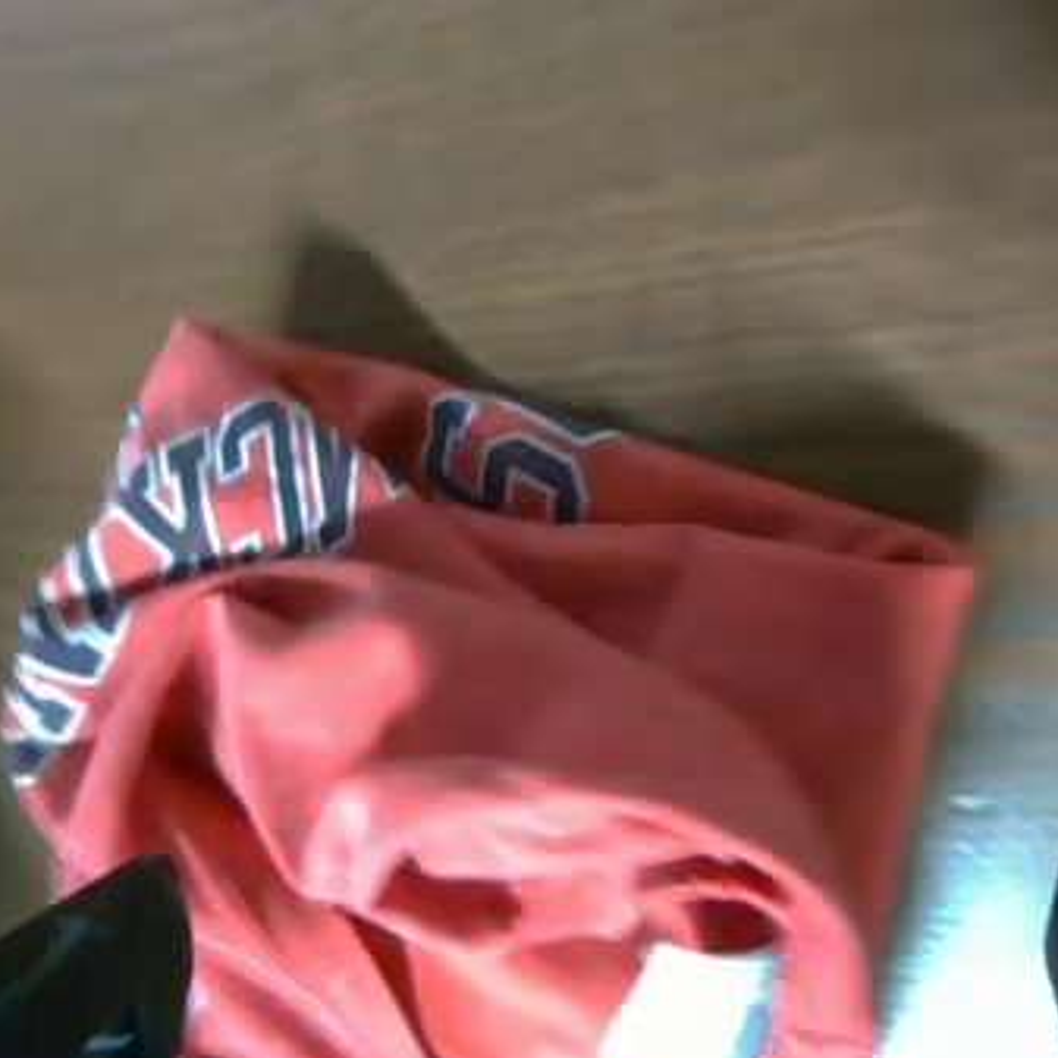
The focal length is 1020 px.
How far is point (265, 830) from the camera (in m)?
0.200
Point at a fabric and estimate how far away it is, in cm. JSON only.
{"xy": [472, 670], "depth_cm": 19.2}
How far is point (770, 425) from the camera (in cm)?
23.3
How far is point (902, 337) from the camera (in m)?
0.219
